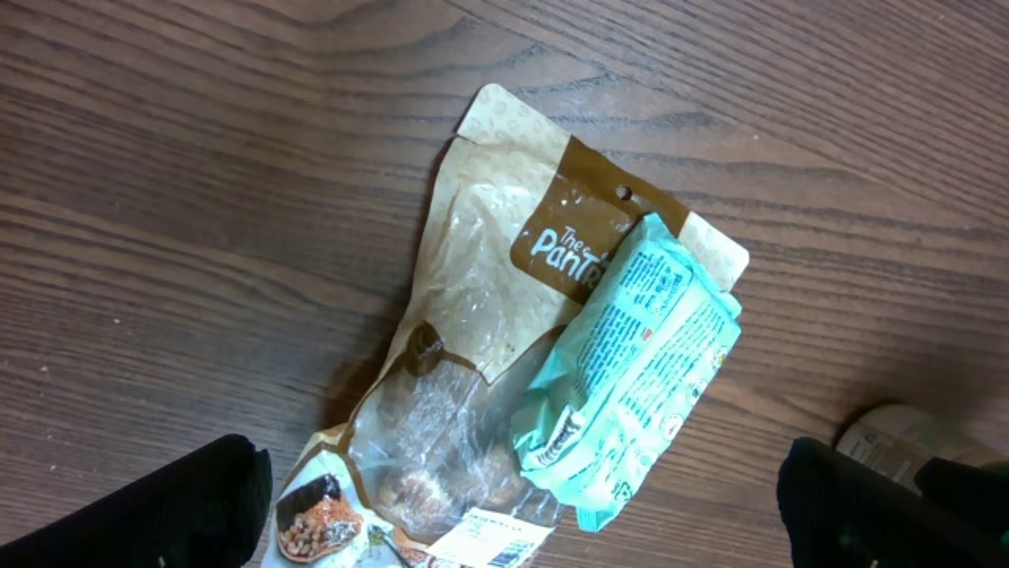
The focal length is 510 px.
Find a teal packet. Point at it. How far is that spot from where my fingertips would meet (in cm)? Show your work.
Where the fingertips would meet: at (501, 465), depth ≈ 9.5 cm
Teal packet: at (625, 376), depth ≈ 21.4 cm
Forward = object depth − fingertip depth = 21.4 − 9.5 = 11.9 cm
Right of the fingertips ≈ 5.1 cm
Down from the fingertips ≈ 0.5 cm
Straight-line distance = √(forward² + right² + down²) = √(11.9² + 5.1² + 0.5²) = 13.0 cm
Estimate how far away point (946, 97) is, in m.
0.25
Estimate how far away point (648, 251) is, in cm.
21.6
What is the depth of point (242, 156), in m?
0.21
